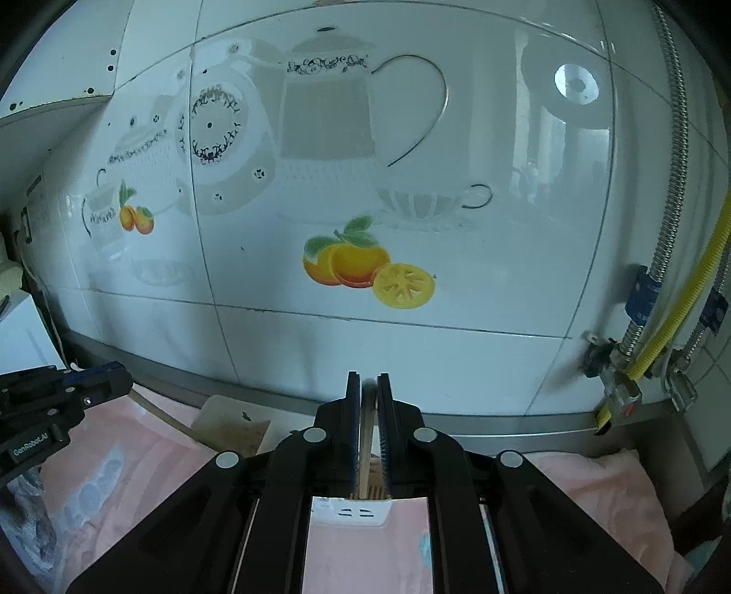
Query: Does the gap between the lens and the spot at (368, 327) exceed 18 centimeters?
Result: yes
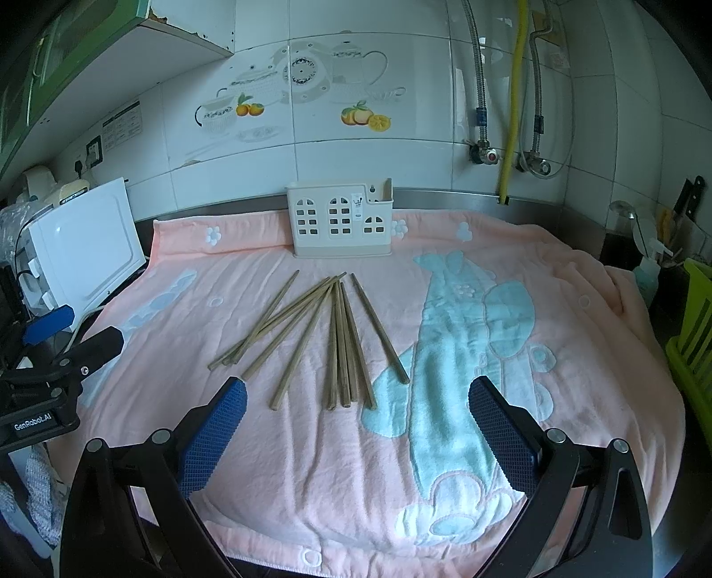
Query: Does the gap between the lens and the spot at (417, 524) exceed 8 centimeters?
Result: yes
